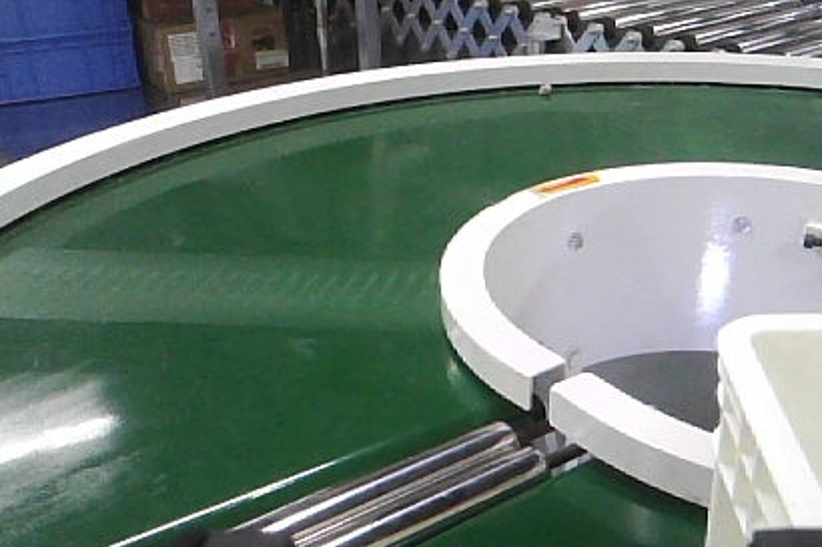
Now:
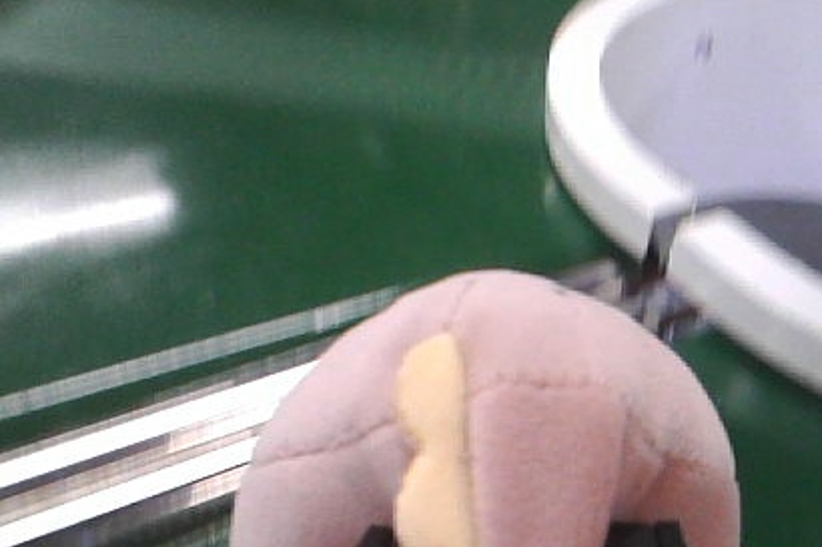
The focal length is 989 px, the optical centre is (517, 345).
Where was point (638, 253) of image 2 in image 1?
[526, 411]
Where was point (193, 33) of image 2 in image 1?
[136, 271]
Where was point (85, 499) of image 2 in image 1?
out of view
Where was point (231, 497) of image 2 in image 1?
out of view
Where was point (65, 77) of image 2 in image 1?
[26, 319]
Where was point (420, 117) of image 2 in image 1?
[336, 321]
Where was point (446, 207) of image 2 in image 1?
[362, 392]
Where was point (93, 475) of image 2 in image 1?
out of view
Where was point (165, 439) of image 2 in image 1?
out of view
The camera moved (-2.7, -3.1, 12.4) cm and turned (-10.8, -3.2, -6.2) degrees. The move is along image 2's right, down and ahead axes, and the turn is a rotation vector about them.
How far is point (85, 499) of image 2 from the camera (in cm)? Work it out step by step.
In image 1: out of view, so can't triangulate
Estimated depth ≈ 46.4 cm
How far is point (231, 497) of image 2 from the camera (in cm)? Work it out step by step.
In image 1: out of view, so can't triangulate
Estimated depth ≈ 47.2 cm
